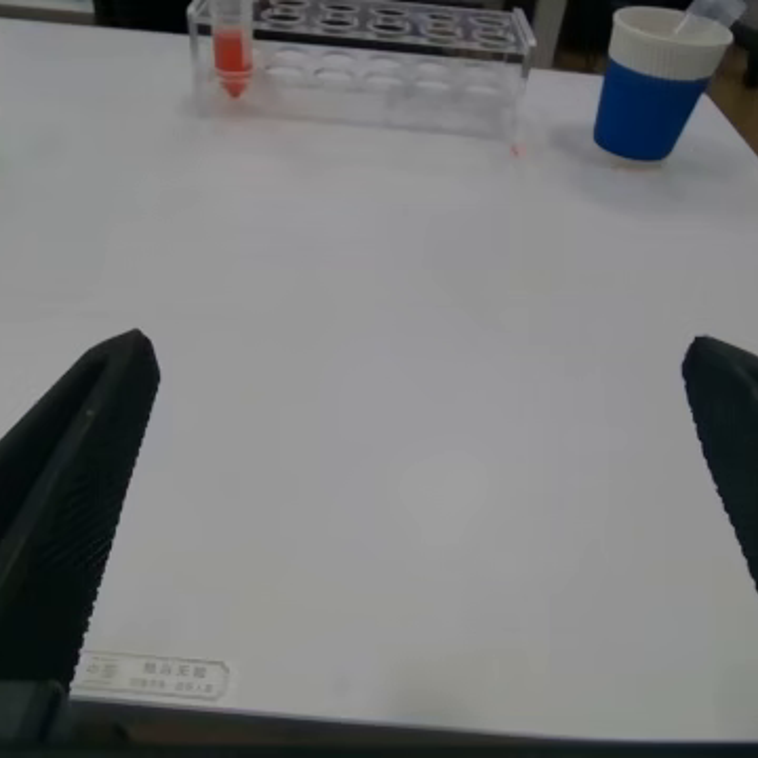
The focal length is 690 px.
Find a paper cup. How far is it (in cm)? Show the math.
Pixel: (662, 64)
Endpoints: (605, 76), (699, 92)
Span in the image = sqrt((699 - 605)^2 + (92 - 76)^2) = 95 px
Real span: about 6.2 cm
Depth = focal length * real span / span in the image = 690 * 6.2 / 95 = 45.0 cm
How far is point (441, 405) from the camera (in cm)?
31.2
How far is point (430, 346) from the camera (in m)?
0.340
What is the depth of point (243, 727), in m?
0.215
